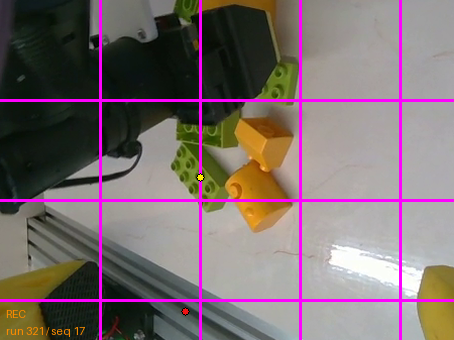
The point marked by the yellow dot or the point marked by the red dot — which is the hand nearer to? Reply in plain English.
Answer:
Closer one's the point marked by the yellow dot.
